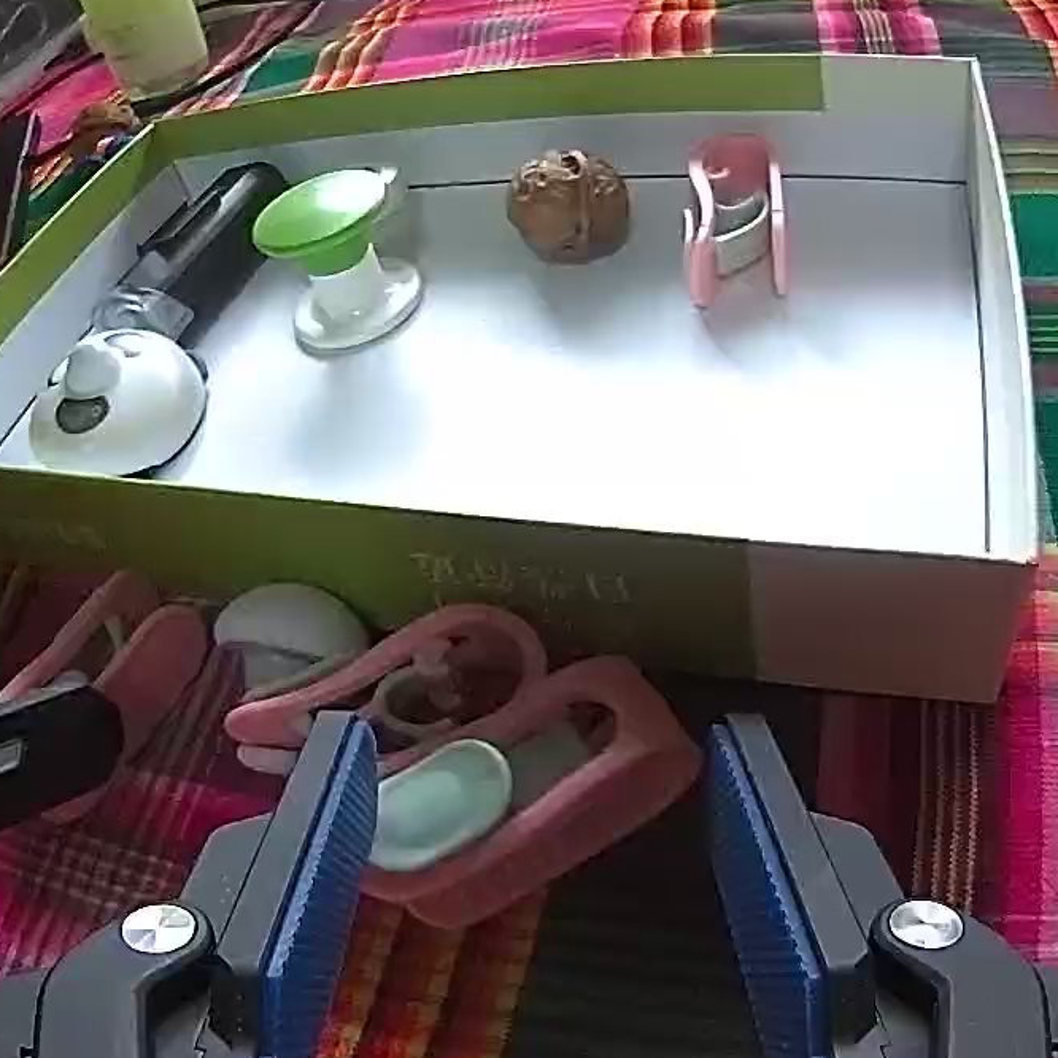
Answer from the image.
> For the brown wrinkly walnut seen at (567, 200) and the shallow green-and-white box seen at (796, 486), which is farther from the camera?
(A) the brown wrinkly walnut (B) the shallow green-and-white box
(A) the brown wrinkly walnut
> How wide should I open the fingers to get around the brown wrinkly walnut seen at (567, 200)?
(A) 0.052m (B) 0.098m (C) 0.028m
(C) 0.028m
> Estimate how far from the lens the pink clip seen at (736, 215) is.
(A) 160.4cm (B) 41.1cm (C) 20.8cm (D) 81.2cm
(C) 20.8cm
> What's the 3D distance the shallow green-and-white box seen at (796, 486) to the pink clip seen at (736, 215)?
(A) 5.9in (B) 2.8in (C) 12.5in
(B) 2.8in
